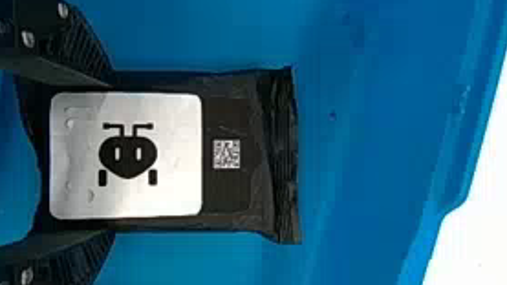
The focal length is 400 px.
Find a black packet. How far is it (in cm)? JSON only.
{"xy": [246, 97], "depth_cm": 19.2}
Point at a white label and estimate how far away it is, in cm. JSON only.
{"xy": [125, 134], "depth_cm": 17.6}
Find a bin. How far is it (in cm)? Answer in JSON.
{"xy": [381, 11], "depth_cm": 21.7}
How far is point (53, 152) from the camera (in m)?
0.171
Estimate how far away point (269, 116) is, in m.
0.198
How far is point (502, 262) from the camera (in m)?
0.297
